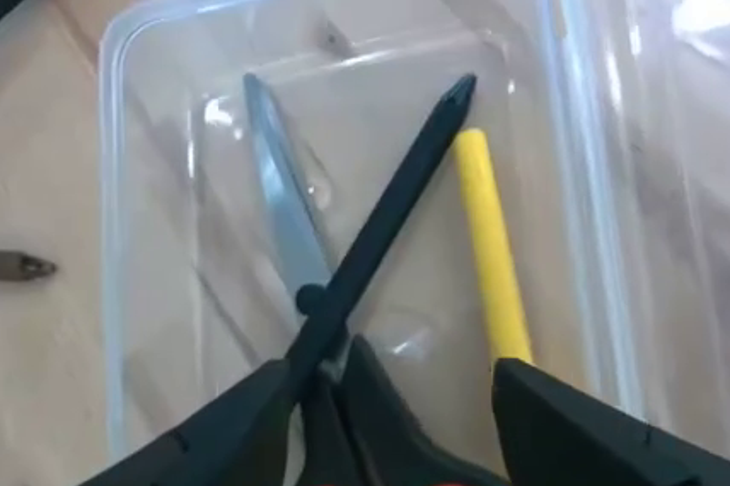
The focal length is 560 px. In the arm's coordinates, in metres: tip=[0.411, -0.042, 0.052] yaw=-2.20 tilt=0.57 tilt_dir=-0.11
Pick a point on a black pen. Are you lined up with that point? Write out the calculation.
Black pen: at (389, 214)
Spot straight below the gripper: (448, 384)
Error right in the image: about -0.015 m
Error up in the image: about 0.049 m
Image right, in the arm's axes = (cos(yaw), sin(yaw)) = (cos(-2.20), sin(-2.20)) = (-0.589, -0.808)
Image up, in the arm's axes = (-sin(yaw), cos(yaw)) = (0.808, -0.589)
Move = error right * image right + error up * image up = -0.015 * (-0.589, -0.808) + 0.049 * (0.808, -0.589) = (0.048, -0.017) m
Goal = tip + move = (0.411, -0.042) + (0.048, -0.017) = (0.459, -0.059) m
Length of the move = sqrt(0.048^2 + (-0.017)^2) = 0.051 m
Lined up (within 0.02 m)? 0.051 >= 0.02, so no
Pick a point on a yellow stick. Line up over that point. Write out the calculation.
Yellow stick: at (492, 246)
Spot straight below the gripper: (448, 384)
Error right in the image: about 0.014 m
Error up in the image: about 0.039 m
Image right, in the arm's axes = (cos(yaw), sin(yaw)) = (cos(-2.20), sin(-2.20)) = (-0.589, -0.808)
Image up, in the arm's axes = (-sin(yaw), cos(yaw)) = (0.808, -0.589)
Move = error right * image right + error up * image up = 0.014 * (-0.589, -0.808) + 0.039 * (0.808, -0.589) = (0.023, -0.034) m
Goal = tip + move = (0.411, -0.042) + (0.023, -0.034) = (0.434, -0.076) m
Length of the move = sqrt(0.023^2 + (-0.034)^2) = 0.041 m
Already lined up (within 0.02 m)? 0.041 >= 0.02, so no
